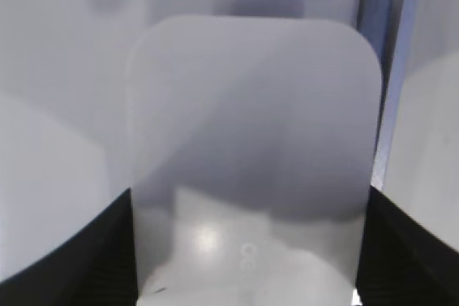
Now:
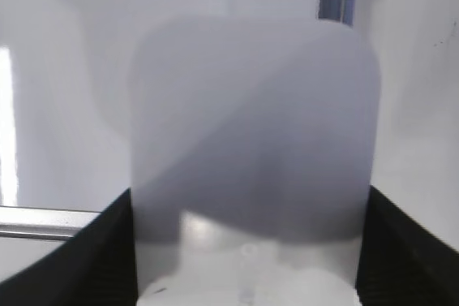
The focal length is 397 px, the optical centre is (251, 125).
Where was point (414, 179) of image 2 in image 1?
hidden
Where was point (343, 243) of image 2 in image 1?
moved
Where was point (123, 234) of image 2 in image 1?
on the gripper
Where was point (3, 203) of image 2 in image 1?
out of view
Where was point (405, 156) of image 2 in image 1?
hidden
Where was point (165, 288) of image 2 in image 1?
moved
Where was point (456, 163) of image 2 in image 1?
out of view
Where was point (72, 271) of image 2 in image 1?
on the gripper
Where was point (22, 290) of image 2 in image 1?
on the gripper
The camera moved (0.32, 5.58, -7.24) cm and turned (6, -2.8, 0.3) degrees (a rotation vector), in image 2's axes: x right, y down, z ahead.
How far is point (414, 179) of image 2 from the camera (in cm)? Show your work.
Same point in image 1: hidden, so can't triangulate
Estimated depth ≈ 23.5 cm
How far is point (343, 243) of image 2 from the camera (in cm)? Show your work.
Same point in image 1: it moved, so can't triangulate
Estimated depth ≈ 10.5 cm
